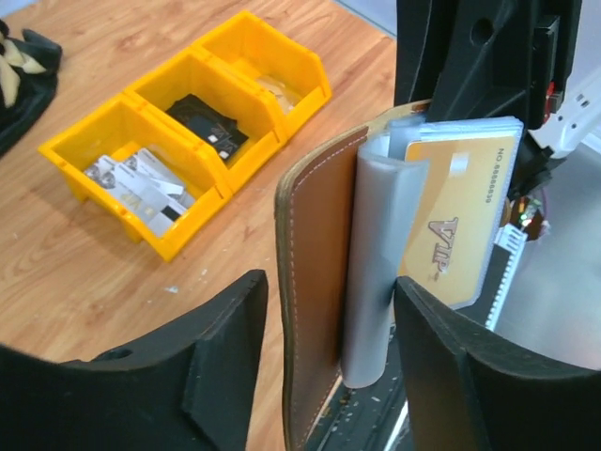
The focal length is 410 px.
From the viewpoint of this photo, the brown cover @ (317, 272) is 12 centimeters away.
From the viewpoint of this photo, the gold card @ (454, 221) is 17 centimeters away.
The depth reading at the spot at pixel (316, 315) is 13 centimeters.
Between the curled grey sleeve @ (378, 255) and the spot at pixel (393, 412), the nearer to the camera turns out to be the curled grey sleeve @ (378, 255).
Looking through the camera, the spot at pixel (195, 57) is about 56 centimeters away.
